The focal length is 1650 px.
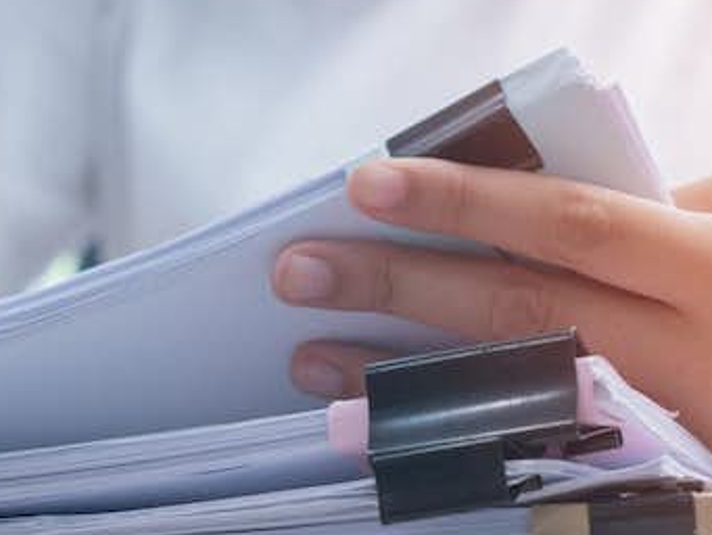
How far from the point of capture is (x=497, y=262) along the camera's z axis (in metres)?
0.39

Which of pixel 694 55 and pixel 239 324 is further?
pixel 694 55

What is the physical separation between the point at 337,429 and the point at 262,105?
25.3 inches

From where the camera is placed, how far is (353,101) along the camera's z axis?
947 millimetres

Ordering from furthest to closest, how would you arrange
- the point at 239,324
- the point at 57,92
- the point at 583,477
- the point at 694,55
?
the point at 57,92
the point at 694,55
the point at 239,324
the point at 583,477

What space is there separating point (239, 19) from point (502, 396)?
0.73m

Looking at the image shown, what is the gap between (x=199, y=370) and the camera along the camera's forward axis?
0.40 metres

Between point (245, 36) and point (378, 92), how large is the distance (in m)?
0.11

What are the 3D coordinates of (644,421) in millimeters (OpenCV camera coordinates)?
(59, 31, 334)

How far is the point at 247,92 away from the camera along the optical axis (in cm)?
98

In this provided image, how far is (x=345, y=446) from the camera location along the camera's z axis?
1.13ft

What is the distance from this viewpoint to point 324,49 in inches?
38.4

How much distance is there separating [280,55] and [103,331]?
2.09 ft

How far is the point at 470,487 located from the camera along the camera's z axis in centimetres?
33

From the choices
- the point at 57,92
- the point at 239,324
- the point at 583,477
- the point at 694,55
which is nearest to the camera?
the point at 583,477

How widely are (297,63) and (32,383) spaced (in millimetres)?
607

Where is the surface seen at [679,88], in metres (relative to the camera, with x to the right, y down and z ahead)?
(0.18, -0.10, 0.90)

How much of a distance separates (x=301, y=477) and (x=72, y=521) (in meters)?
0.06

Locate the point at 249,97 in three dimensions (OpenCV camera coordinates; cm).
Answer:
(-6, -10, 98)

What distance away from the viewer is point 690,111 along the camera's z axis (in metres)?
0.89

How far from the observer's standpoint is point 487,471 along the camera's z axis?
1.06 ft

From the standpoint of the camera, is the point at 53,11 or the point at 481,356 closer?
the point at 481,356

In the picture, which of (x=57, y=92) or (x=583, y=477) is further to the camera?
(x=57, y=92)
